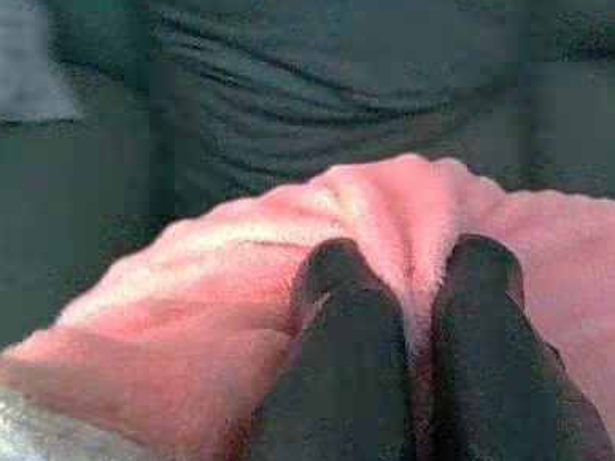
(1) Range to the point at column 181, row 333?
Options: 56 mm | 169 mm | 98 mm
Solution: 98 mm
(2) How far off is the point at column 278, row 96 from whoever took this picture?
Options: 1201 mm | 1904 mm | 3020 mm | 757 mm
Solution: 757 mm
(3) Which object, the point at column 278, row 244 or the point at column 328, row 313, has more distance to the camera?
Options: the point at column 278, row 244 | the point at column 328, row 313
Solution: the point at column 278, row 244
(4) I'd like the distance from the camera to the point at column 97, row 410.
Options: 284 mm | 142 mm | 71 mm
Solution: 71 mm
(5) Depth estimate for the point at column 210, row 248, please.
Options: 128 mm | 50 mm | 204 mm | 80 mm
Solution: 128 mm
